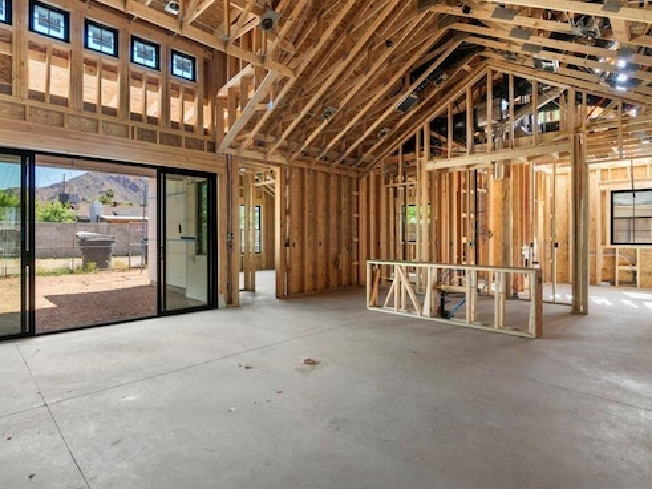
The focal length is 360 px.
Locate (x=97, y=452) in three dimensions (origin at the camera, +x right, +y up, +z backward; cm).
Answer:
(-144, -131, -234)

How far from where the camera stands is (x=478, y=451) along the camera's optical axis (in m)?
2.30

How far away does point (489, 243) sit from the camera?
8970 mm

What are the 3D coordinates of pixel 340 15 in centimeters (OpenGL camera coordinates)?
(21, 321, -495)

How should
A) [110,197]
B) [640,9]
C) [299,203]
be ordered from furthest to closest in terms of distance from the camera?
[110,197], [299,203], [640,9]

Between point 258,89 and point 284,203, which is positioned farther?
point 284,203

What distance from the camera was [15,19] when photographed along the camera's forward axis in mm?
4637

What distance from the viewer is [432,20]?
5.86 m

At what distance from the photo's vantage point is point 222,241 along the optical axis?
695 centimetres

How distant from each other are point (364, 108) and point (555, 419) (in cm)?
626

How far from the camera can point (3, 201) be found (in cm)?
482

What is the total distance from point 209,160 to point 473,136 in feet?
18.2

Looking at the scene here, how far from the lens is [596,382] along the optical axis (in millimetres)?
3402

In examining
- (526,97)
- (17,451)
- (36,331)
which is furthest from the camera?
(526,97)

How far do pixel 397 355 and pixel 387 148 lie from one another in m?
6.30

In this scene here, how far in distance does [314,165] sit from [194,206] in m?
3.12

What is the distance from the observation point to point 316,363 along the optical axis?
154 inches

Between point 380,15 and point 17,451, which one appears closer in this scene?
point 17,451

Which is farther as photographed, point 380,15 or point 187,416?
point 380,15

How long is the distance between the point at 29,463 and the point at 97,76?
17.0ft

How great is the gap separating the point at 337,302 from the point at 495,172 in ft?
13.8

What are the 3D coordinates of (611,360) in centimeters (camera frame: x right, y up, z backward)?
(319, -129, -399)

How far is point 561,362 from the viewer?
3947mm
